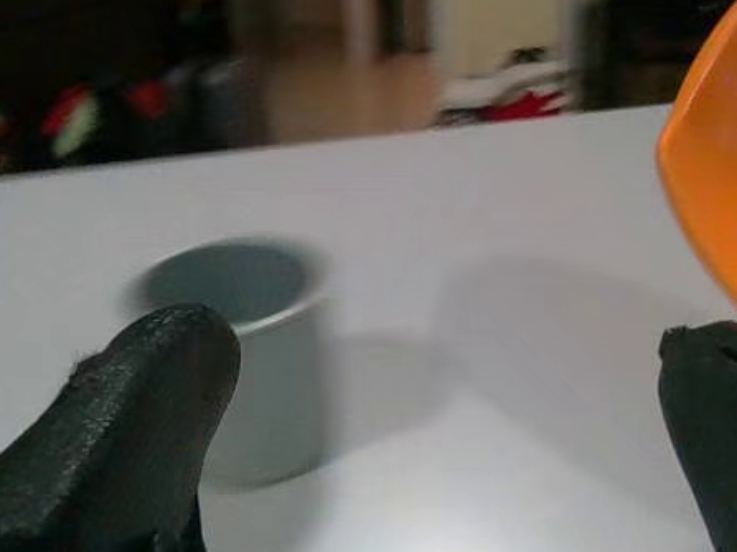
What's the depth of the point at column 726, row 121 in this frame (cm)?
23.2 cm

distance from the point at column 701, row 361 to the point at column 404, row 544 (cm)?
18.4 cm

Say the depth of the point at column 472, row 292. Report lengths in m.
0.392 m

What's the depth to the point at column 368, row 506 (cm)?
26.1 cm

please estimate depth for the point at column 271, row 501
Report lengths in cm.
26.6 cm

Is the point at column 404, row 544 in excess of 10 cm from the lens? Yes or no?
yes

